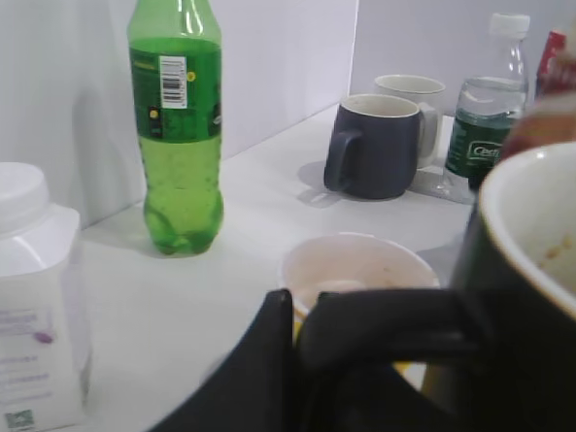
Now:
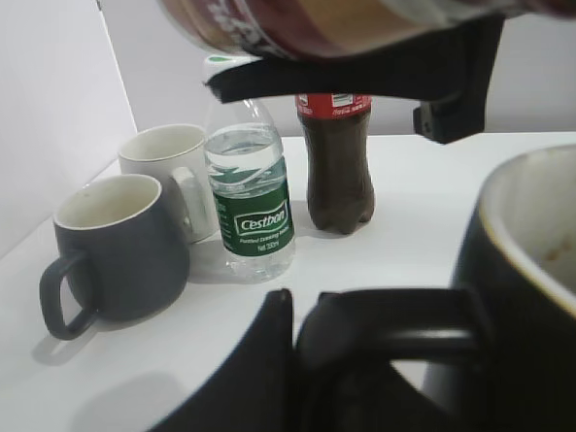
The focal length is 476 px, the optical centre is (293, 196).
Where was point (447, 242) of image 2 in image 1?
out of view
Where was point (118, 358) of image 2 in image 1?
[360, 215]
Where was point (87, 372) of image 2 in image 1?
[339, 216]
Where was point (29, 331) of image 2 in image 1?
[290, 186]
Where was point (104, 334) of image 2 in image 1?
[346, 201]
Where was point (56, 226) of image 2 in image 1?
[342, 109]
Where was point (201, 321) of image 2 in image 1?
[421, 213]
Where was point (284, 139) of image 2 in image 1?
hidden
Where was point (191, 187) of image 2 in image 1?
[431, 119]
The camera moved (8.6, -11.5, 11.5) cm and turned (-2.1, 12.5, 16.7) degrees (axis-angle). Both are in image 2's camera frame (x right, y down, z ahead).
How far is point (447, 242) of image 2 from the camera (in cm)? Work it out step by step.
Match in image 1: out of view, so can't triangulate
Depth by eye ≈ 40.4 cm
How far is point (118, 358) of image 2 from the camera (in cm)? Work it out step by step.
Match in image 1: (360, 215)
Lens distortion: small
Without the rotation = (360, 215) rotated by (2.1, -12.5, -16.7) degrees = (257, 193)
Disparity in y = 193 − 358 = -165 px
Pixels from centre = 193 − 196 = -3 px
Depth = (focal length × move down − pixels from centre × move ahead) ÷ disparity = (476 × (-11.5) − (-3) × 11.5) ÷ (-165) = (-5474 − (-34.5)) ÷ (-165) = -5439.5 ÷ (-165) = 33.0 cm
